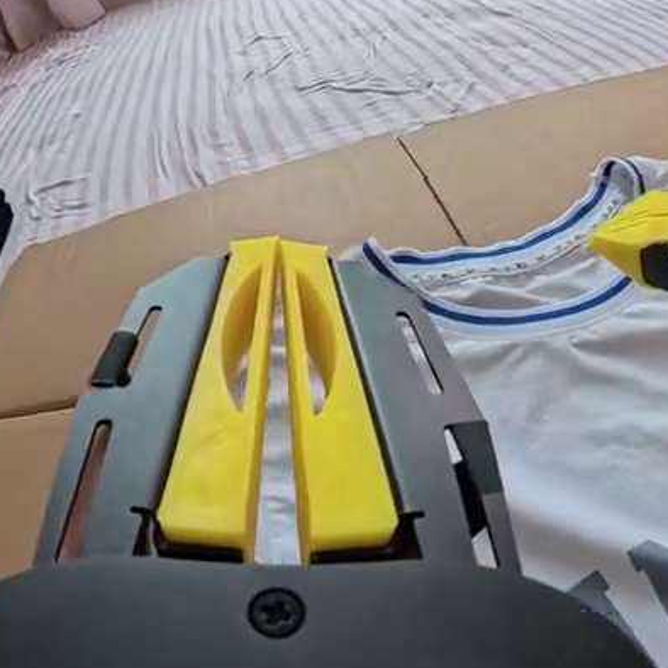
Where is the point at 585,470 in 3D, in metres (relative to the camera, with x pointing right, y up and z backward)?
(0.135, -0.076, -0.238)

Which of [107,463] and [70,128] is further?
[70,128]

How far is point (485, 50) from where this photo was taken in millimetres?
592

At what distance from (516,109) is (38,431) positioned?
0.537m

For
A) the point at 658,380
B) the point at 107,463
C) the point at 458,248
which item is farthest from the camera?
the point at 458,248

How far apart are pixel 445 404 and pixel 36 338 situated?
1.359 ft

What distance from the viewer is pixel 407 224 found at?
38.0 centimetres

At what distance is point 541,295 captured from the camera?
30.9cm

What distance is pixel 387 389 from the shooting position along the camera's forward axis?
0.287 feet

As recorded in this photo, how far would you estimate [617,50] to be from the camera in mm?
527

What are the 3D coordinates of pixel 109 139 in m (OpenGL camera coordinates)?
(-0.347, 0.296, -0.641)

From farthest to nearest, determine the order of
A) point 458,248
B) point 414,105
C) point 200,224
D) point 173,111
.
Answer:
point 173,111
point 414,105
point 200,224
point 458,248

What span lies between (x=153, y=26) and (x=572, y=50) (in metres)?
1.045

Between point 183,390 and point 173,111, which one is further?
point 173,111

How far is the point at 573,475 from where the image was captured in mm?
239

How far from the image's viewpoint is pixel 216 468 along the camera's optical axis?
73 millimetres

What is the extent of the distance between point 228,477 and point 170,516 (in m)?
0.011

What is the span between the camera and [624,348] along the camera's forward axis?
271 millimetres

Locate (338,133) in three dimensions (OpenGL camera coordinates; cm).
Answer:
(0.9, 23.6, -53.2)

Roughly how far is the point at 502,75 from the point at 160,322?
0.613 meters

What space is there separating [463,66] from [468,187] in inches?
11.95

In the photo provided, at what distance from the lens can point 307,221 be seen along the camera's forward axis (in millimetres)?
407

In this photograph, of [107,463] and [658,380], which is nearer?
[107,463]
